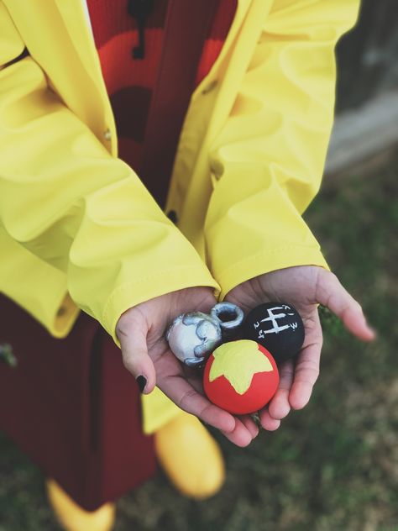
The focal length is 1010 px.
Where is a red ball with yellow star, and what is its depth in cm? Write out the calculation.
Position in the image: (240, 376)
Edges: (205, 391), (275, 363)
Apparent span = √((275 − 205)² + (391 − 363)²) = 75 px
True span ≈ 7.8 cm
Distance from the camera = focal length × true span / apparent span = 1010 × 7.8 / 75 = 105.0 cm
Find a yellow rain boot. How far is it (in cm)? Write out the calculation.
Position in the image: (190, 457)
Edges: (170, 421), (211, 495)
Apparent span = √((211 − 170)² + (495 − 421)²) = 85 px
True span ≈ 13.0 cm
Distance from the camera = focal length × true span / apparent span = 1010 × 13.0 / 85 = 154.5 cm
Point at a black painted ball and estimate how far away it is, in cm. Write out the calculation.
Position in the image: (275, 329)
Edges: (249, 312), (301, 347)
Apparent span = √((301 − 249)² + (347 − 312)²) = 63 px
True span ≈ 6.5 cm
Distance from the camera = focal length × true span / apparent span = 1010 × 6.5 / 63 = 104.2 cm
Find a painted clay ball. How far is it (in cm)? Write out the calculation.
Position in the image: (201, 332)
Edges: (171, 350), (240, 308)
Apparent span = √((240 − 171)² + (350 − 308)²) = 81 px
True span ≈ 8.5 cm
Distance from the camera = focal length × true span / apparent span = 1010 × 8.5 / 81 = 106.0 cm
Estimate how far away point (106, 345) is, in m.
1.226
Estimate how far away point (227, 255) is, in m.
1.090
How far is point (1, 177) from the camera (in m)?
1.067
